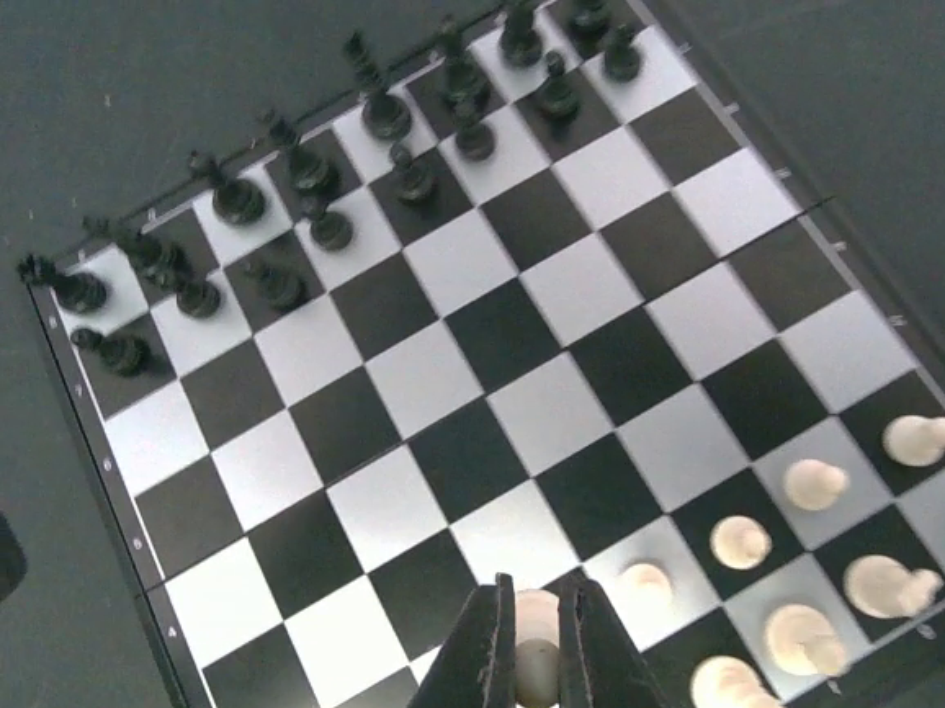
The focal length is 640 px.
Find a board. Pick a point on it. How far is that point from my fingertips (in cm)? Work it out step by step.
Where the fingertips would meet: at (535, 617), depth ≈ 9.6 cm
Board: at (561, 367), depth ≈ 21.8 cm
Ahead = object depth − fingertip depth = 21.8 − 9.6 = 12.2 cm
Right of the fingertips ≈ 1.2 cm
Down from the fingertips ≈ -4.3 cm
Total distance = √(ahead² + right² + down²) = √(12.2² + 1.2² + (-4.3)²) = 13.0 cm
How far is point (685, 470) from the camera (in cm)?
20.6
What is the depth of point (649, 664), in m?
0.194
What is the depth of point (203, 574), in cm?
21.5
